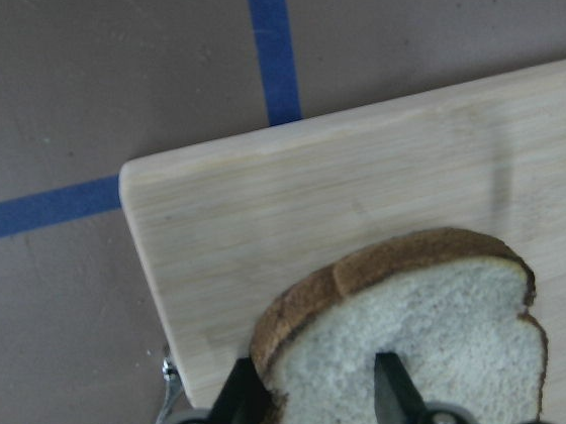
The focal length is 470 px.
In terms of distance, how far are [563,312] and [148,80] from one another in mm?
169

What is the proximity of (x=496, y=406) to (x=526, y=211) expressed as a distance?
0.071 metres

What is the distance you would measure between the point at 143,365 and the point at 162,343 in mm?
11

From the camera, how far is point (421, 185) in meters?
0.138

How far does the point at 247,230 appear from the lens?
0.131 metres

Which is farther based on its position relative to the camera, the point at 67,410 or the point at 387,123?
the point at 67,410

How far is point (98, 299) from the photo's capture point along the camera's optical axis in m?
0.144

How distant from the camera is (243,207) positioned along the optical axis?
0.128m

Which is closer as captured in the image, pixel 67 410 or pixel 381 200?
pixel 381 200

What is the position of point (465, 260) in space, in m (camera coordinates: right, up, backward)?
(0.055, -0.015, -0.140)

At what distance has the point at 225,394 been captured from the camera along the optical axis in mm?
129

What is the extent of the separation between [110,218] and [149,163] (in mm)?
23

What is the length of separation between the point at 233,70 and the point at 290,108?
19 mm

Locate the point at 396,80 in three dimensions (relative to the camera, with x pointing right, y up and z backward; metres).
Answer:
(0.034, 0.039, -0.139)

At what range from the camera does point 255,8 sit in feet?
0.397

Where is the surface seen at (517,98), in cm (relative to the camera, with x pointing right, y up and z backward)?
(6.8, 3.3, -13.5)

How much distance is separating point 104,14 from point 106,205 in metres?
0.051

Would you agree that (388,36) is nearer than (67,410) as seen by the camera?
Yes

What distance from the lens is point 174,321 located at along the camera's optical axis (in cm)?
13.6

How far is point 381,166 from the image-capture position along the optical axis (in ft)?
0.435

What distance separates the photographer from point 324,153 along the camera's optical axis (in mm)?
127
